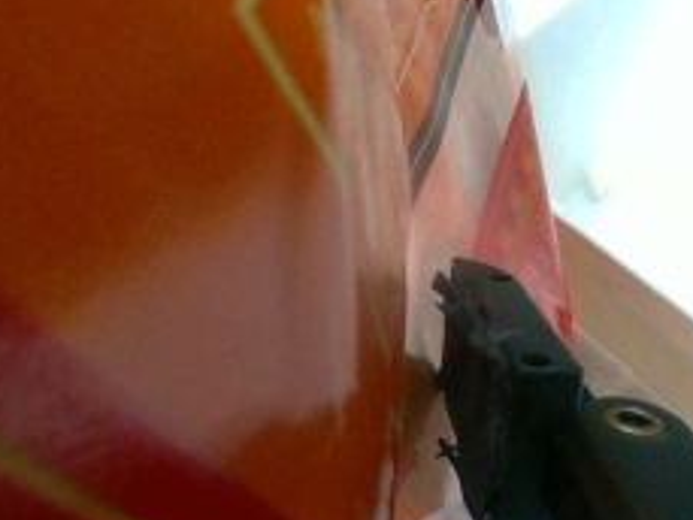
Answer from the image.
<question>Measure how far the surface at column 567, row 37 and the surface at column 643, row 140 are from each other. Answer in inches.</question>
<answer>About 2.7 in, straight-line.</answer>
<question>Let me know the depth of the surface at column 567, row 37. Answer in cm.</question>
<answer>About 22.4 cm.</answer>
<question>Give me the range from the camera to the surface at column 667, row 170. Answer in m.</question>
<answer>Roughly 0.266 m.</answer>
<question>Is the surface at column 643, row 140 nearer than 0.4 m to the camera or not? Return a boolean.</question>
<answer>True</answer>
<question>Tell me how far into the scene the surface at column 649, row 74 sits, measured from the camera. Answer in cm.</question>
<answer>25.2 cm from the camera.</answer>
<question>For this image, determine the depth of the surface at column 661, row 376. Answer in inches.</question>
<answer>About 8.4 in from the camera.</answer>
